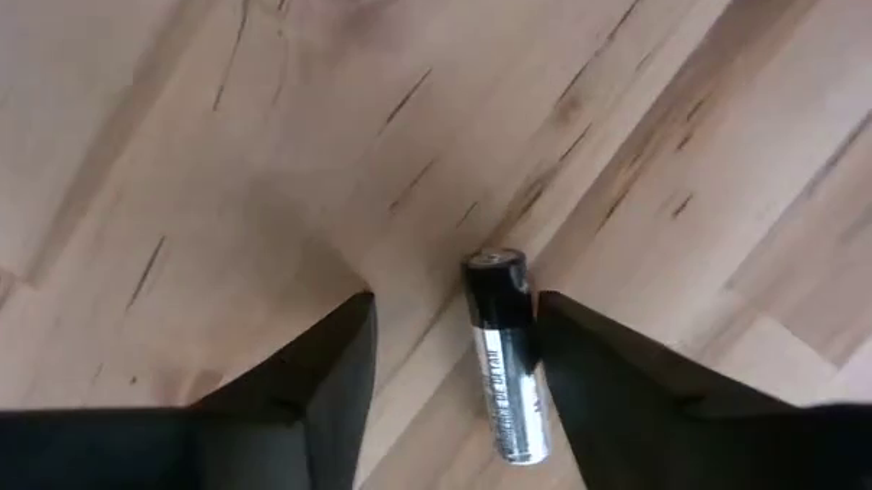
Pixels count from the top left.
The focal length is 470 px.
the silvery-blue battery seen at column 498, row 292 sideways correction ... Right: 7 mm
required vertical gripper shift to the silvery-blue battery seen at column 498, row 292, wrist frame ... Up: 9 mm
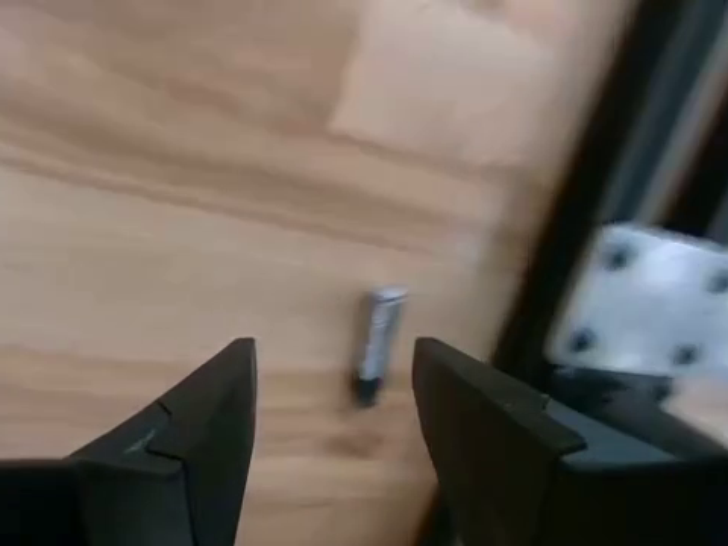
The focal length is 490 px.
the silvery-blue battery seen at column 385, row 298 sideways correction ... Right: 21 mm
